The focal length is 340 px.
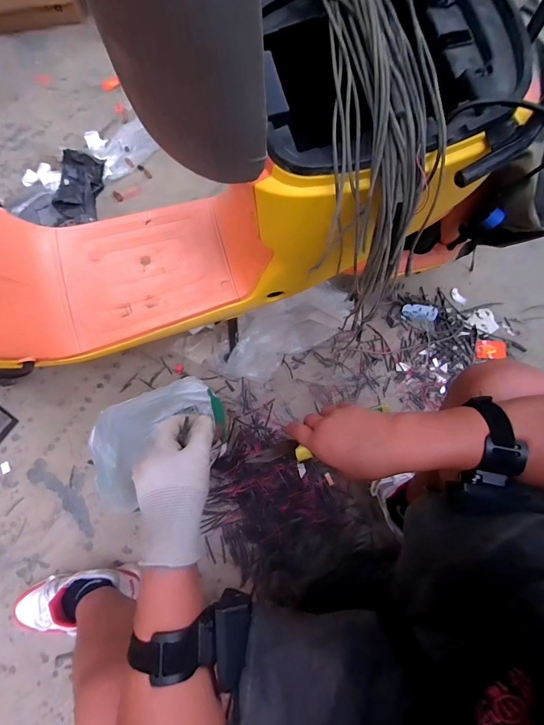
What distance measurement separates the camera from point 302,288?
26.61 inches

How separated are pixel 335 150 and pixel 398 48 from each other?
116 mm

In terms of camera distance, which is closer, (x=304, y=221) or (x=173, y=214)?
(x=304, y=221)

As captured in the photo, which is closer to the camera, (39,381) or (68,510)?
(68,510)

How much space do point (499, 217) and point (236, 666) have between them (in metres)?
0.662

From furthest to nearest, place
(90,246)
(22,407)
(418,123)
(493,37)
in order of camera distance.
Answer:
(22,407)
(90,246)
(493,37)
(418,123)

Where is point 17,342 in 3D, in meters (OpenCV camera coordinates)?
(-0.440, -0.035, 0.580)

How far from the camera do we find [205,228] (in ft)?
2.268

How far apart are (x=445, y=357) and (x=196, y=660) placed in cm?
84.7

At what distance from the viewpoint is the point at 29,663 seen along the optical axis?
709mm

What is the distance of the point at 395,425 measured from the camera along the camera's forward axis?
349 millimetres

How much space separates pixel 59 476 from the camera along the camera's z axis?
2.696 feet

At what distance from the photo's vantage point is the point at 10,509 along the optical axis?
0.799m

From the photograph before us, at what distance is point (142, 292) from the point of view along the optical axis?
0.684 meters

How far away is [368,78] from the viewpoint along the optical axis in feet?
1.142

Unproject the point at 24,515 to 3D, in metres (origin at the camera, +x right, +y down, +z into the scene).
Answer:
(-0.588, 0.363, 0.799)

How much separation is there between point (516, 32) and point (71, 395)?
1043 mm

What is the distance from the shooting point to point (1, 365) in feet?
1.831

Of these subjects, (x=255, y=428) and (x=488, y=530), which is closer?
(x=488, y=530)

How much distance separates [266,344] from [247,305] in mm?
205

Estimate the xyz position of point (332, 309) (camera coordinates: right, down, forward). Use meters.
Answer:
(0.165, -0.145, 0.914)

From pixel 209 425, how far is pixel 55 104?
1524mm

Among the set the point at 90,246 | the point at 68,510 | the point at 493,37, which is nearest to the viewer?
the point at 493,37
